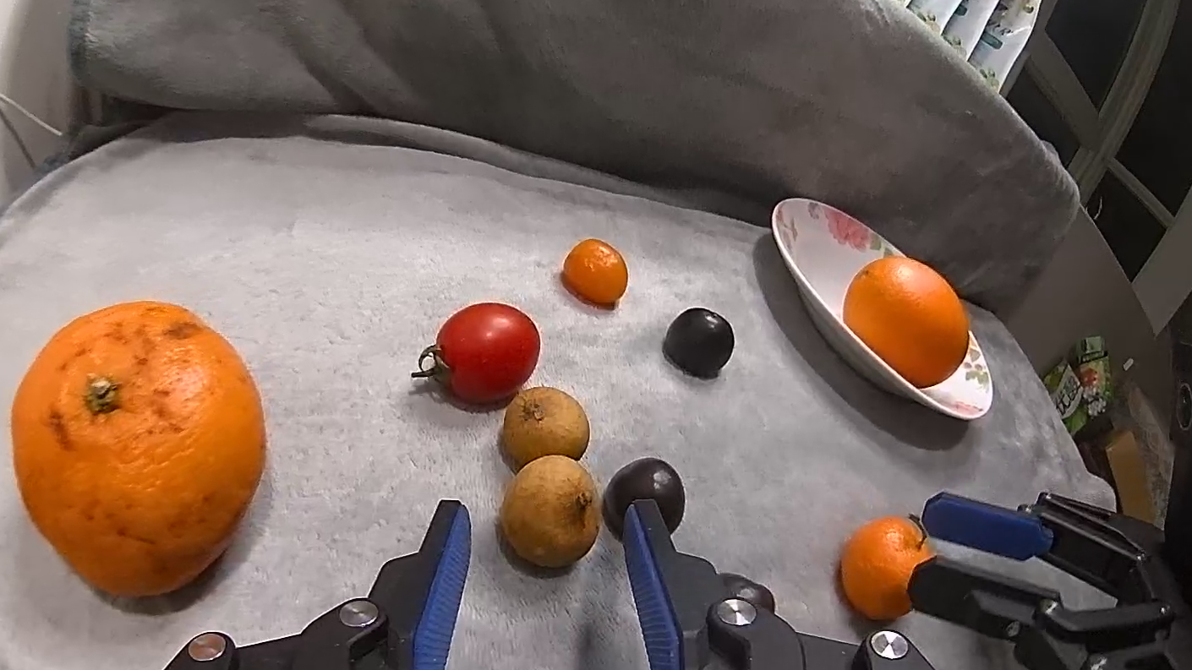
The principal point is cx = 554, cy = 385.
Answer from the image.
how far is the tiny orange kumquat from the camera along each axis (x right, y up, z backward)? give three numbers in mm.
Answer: 20, 45, -209
